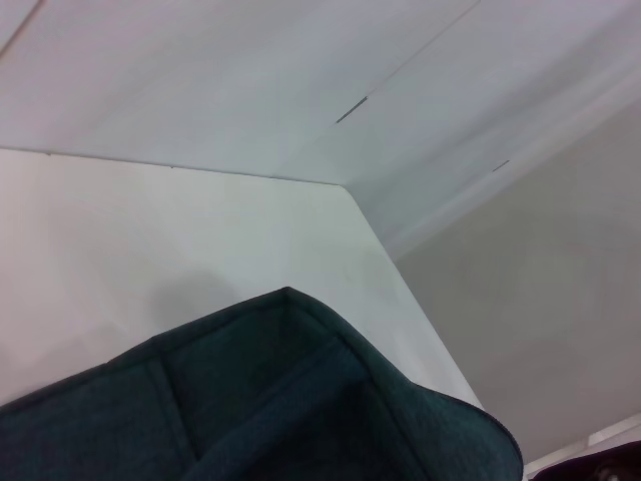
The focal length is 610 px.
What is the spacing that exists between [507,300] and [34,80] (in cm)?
138.2

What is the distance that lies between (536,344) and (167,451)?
1378 mm

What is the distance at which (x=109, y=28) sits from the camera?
371mm

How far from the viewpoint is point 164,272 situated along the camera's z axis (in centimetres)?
48.4

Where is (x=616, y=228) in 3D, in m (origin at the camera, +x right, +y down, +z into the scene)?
(0.715, -0.035, 1.459)

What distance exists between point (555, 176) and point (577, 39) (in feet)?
2.435

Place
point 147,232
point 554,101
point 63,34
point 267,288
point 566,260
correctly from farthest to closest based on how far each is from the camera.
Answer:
point 566,260 → point 554,101 → point 267,288 → point 147,232 → point 63,34

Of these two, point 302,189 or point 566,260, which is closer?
point 302,189

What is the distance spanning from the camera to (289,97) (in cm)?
56.1

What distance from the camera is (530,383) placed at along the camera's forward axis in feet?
5.153

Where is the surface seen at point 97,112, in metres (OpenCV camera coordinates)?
(-0.156, -0.094, 0.442)

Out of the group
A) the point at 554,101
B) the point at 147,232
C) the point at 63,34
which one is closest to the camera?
the point at 63,34

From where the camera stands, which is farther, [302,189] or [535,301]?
[535,301]

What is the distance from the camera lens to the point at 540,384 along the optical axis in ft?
5.121

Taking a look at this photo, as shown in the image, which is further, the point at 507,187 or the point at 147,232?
the point at 507,187

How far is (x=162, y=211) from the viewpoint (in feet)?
1.730

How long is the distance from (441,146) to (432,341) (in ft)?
1.002

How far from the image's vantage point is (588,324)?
1.507 metres

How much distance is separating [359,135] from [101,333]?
0.426m

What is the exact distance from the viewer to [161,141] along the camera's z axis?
20.64 inches

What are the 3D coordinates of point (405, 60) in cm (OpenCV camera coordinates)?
(9.0, -18.2, 61.0)

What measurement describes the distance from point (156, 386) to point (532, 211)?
1325 millimetres

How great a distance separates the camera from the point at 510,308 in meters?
1.567
